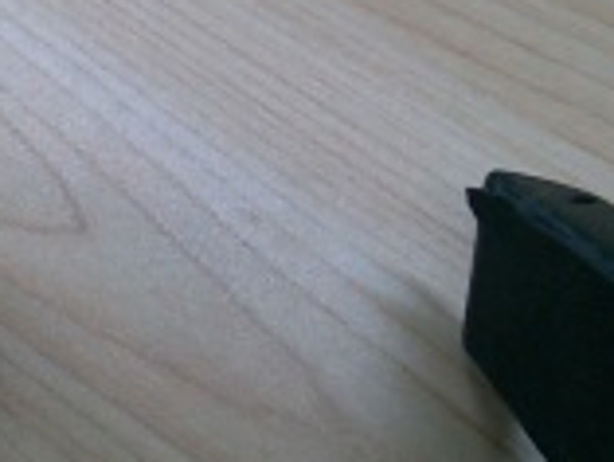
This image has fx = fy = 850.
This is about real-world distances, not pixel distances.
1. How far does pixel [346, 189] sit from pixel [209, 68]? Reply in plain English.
The 3D distance between pixel [209, 68] and pixel [346, 189] comes to 2.7 cm.
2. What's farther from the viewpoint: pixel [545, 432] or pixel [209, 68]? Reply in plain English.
In terms of distance to the camera, between pixel [545, 432] and pixel [209, 68] the larger belongs to pixel [209, 68].
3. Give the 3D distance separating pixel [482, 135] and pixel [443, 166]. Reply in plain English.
Measured in 3D, the distance from pixel [482, 135] to pixel [443, 166] is 0.8 cm.
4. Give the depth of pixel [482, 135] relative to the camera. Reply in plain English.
The range from the camera to pixel [482, 135] is 13.2 cm.
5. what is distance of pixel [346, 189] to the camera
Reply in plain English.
Measured from the camera, pixel [346, 189] is 12.4 cm away.
